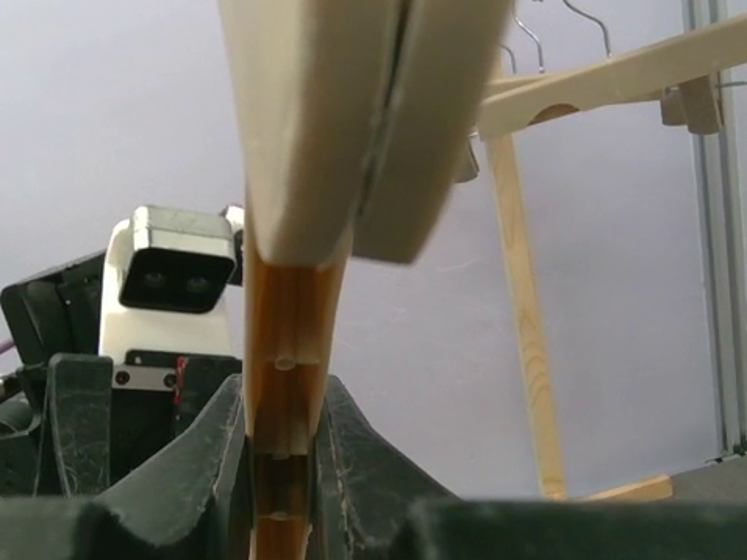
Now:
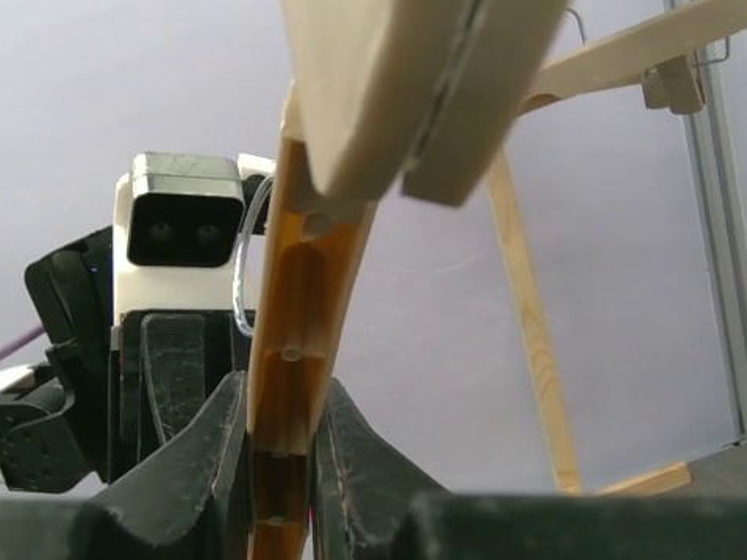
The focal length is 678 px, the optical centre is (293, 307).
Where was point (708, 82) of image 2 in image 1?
[729, 103]
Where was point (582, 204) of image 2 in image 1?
[585, 212]
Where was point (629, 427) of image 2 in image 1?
[614, 437]
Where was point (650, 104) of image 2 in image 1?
[667, 120]
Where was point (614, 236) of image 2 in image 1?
[615, 247]
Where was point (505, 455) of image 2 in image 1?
[491, 457]
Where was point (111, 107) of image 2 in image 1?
[119, 83]
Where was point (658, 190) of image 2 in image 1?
[662, 203]
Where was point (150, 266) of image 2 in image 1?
moved
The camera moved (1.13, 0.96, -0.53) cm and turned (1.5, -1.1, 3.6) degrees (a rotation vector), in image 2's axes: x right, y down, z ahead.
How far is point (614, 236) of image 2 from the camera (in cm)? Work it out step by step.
In image 1: (615, 247)
Lens distortion: small
Without the rotation = (615, 247) rotated by (-1.5, 1.1, -3.6) degrees = (626, 244)
Parallax in x = 626 − 614 = 12 px
Pixels from centre = 626 − 293 = 333 px
Depth = (focal length × move right − pixels from centre × move ahead) ÷ parallax = (678 × 1.13 − 333 × (-0.53)) ÷ 12 = (766.14 − (-176.49)) ÷ 12 = 942.63 ÷ 12 = 78.6 cm
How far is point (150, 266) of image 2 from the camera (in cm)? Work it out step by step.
In image 1: it moved, so can't triangulate
Depth ≈ 27.9 cm
